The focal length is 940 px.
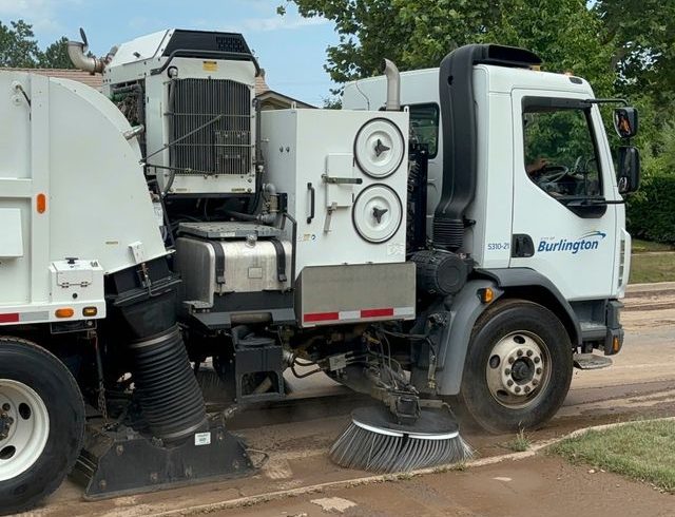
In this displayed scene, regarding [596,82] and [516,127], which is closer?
[516,127]

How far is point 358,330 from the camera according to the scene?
6.65 meters

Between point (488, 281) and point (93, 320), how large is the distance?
295 cm

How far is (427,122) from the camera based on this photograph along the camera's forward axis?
7273 mm

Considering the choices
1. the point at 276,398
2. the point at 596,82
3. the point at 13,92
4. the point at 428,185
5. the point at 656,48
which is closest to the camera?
the point at 13,92

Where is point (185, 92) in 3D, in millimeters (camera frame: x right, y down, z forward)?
(-962, -1048, 5938)

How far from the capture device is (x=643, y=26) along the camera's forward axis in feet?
77.5

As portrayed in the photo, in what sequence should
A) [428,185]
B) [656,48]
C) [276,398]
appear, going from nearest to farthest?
1. [276,398]
2. [428,185]
3. [656,48]

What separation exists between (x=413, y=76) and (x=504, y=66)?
812mm

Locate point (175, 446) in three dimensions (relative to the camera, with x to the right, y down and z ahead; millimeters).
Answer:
(-968, 1125, 5625)

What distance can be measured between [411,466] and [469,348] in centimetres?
117

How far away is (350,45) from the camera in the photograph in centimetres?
1878

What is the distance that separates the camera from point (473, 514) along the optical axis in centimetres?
519

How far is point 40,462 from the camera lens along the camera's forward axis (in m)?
5.17

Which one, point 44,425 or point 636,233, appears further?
point 636,233

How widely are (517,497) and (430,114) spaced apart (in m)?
3.09

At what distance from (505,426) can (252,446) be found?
187 centimetres

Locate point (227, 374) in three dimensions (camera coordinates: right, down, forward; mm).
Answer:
(-748, 784, 6387)

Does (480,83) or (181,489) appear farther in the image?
(480,83)

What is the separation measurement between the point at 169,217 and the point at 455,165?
2123mm

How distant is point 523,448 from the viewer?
21.0 feet

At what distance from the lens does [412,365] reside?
6.91 m

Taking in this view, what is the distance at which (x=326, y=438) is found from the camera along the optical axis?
692 cm
